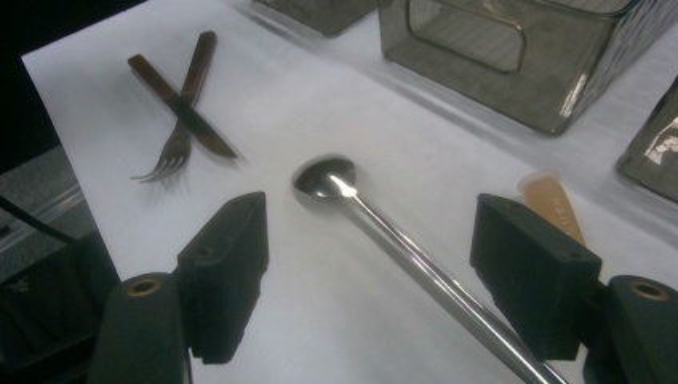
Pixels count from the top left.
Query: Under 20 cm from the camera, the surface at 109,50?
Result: no
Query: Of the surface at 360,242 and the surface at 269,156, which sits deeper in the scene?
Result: the surface at 269,156
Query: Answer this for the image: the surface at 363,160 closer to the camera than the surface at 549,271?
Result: no
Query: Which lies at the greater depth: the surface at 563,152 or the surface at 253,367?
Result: the surface at 563,152
